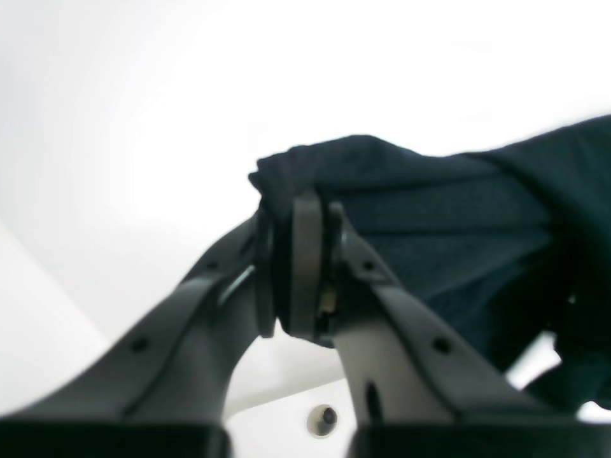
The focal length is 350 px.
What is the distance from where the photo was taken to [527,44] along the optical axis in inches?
19.39

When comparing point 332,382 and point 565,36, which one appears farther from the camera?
point 332,382

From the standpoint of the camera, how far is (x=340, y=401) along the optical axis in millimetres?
664

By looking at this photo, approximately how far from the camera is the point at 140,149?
0.524 metres

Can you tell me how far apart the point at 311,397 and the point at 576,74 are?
2.327 ft

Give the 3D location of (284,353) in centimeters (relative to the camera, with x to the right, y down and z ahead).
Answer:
(-4.7, 27.2, 75.3)

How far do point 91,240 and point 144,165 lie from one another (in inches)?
7.35

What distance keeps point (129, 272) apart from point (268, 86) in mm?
429

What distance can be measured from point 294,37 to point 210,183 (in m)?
0.251

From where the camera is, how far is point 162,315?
69 mm

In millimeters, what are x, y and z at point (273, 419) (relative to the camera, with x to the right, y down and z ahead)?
(-64, 382, 685)

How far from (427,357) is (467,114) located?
1.848 ft

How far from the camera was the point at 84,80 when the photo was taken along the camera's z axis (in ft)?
1.544

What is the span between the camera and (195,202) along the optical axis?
578 mm

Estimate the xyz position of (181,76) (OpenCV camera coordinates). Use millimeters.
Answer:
(-173, -213, 479)

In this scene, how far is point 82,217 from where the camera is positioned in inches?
22.68

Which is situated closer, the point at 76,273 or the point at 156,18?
the point at 156,18

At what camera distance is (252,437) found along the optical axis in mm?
670

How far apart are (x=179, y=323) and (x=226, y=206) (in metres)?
0.534

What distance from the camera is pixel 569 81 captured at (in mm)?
520

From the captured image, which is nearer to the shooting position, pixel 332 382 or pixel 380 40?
pixel 380 40
